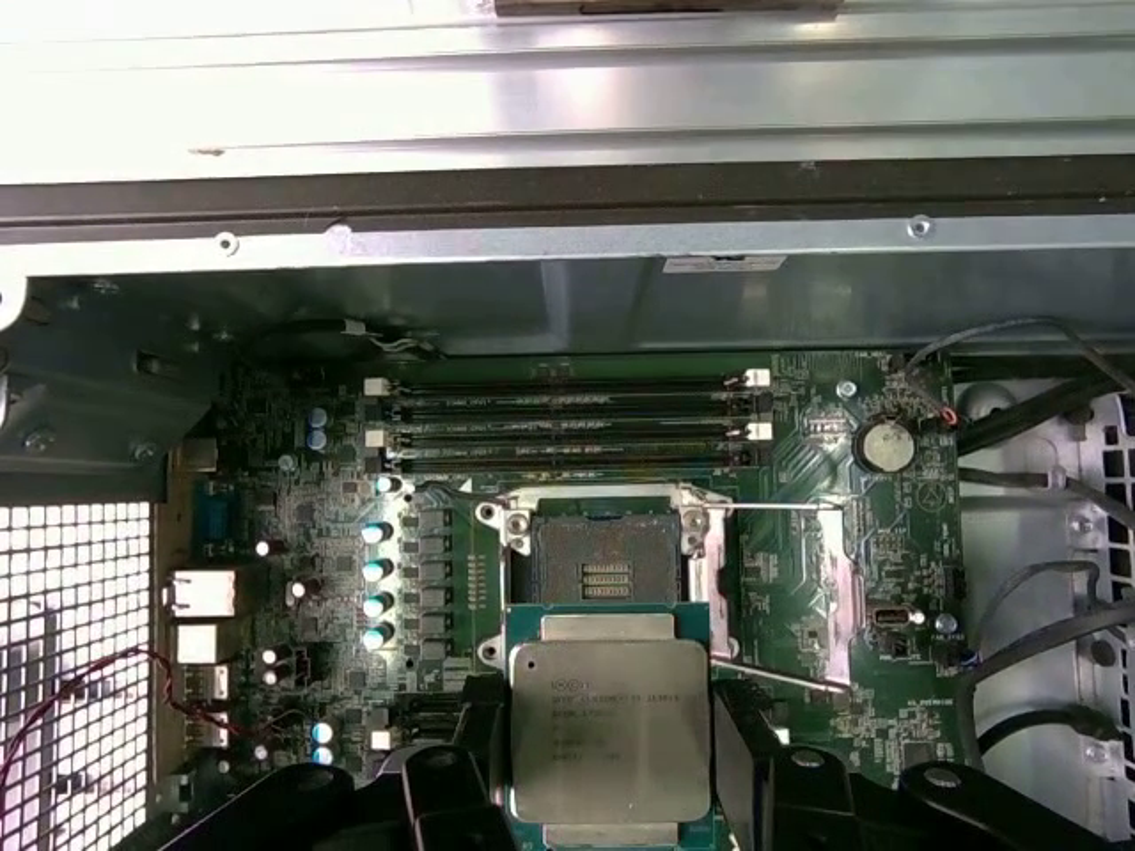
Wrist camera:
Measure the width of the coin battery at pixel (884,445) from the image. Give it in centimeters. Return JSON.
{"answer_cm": 2.3}
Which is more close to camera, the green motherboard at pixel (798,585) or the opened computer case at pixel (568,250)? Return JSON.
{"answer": "opened computer case"}
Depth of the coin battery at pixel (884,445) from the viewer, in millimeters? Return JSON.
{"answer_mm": 277}
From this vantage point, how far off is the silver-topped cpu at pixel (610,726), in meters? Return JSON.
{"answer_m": 0.147}
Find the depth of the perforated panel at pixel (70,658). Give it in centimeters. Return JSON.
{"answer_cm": 20.8}
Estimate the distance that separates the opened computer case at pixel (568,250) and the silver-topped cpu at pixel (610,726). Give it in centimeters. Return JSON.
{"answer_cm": 9.8}
